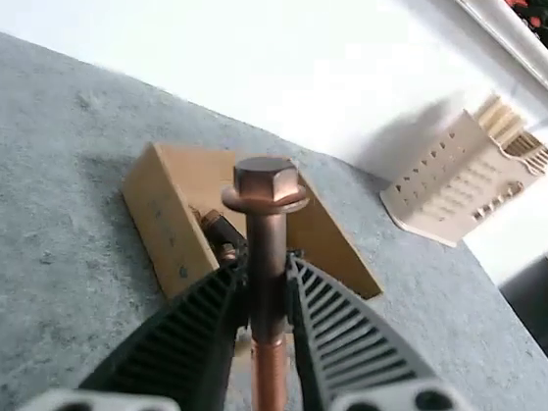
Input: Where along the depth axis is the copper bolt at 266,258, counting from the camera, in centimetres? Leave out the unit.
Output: 11.5
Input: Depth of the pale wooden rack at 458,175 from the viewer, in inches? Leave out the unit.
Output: 22.6
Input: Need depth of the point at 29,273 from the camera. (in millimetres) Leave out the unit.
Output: 255
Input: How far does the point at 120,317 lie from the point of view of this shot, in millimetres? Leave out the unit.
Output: 269
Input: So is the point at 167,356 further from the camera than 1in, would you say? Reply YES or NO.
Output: YES
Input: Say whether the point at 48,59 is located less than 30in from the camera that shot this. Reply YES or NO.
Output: YES
